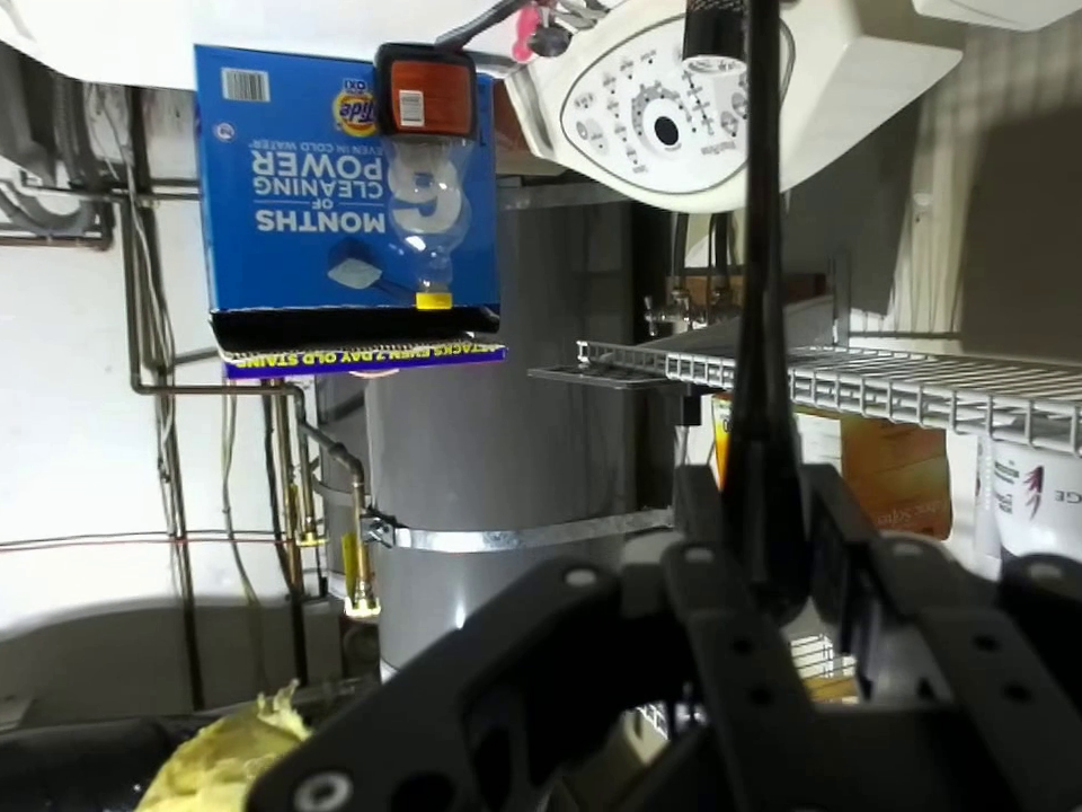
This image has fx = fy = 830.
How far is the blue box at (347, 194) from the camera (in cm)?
78.7
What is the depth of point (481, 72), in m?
0.836
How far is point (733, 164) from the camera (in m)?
0.637
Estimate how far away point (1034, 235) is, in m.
0.751
